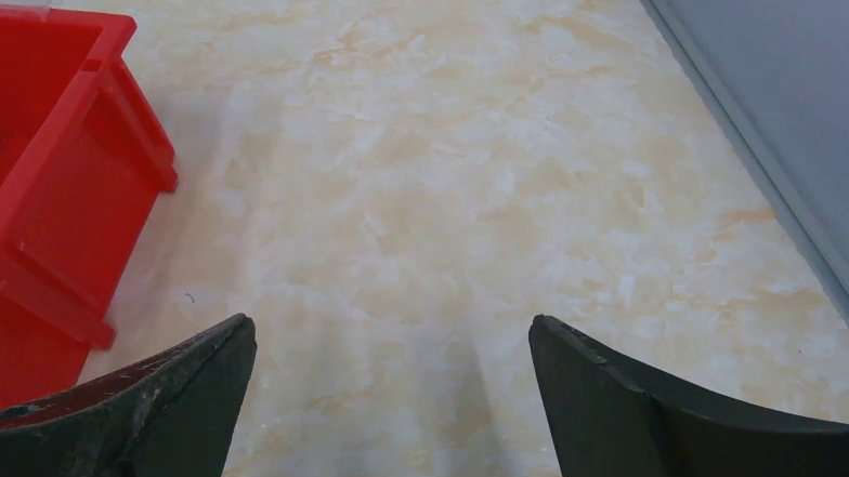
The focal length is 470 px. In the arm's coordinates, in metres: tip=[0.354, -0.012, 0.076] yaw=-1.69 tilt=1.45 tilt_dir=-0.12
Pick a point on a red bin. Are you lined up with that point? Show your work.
Red bin: at (67, 195)
Spot straight below the gripper: (395, 390)
Error right in the picture ≈ -0.127 m
Error up in the picture ≈ 0.056 m
Picture right, in the arm's axes = (cos(yaw), sin(yaw)) = (cos(-1.69), sin(-1.69)) = (-0.119, -0.993)
Picture up, in the arm's axes = (-sin(yaw), cos(yaw)) = (0.993, -0.119)
Move = error right × picture right + error up × picture up = -0.127 × (-0.119, -0.993) + 0.056 × (0.993, -0.119) = (0.071, 0.119) m
Goal = tip + move = (0.354, -0.012) + (0.071, 0.119) = (0.425, 0.107) m
Length of the move = √(0.071² + 0.119²) = 0.139 m
Lined up (within 0.02 m)? 0.139 ≥ 0.02, so no
